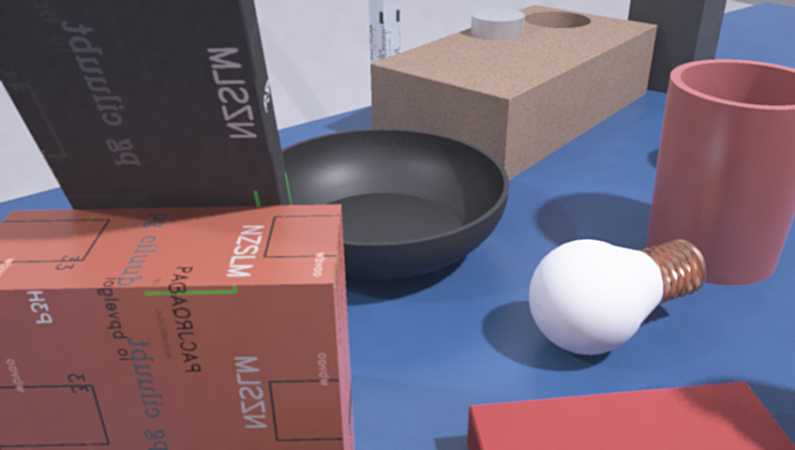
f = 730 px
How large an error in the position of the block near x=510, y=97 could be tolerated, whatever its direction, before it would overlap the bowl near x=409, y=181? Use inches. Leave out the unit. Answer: 1.4
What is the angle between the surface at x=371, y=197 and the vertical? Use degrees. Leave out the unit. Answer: 89
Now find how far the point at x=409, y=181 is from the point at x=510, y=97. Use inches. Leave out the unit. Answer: 3.1
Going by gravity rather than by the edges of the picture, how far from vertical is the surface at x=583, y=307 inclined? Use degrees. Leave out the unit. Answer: 24
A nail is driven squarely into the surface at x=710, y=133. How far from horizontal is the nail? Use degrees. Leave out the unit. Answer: 1
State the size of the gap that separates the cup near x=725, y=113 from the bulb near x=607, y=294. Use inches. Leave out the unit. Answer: 0.9
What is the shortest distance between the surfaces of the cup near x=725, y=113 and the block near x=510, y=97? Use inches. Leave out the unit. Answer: 3.7
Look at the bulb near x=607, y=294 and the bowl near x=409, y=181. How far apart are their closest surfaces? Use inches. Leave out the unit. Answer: 1.4
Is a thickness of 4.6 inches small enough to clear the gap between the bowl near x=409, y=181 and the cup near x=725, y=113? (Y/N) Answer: N.
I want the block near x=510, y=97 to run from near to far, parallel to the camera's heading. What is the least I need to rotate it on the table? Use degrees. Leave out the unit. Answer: 41
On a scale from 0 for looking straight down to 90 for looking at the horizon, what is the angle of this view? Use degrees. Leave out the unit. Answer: 60
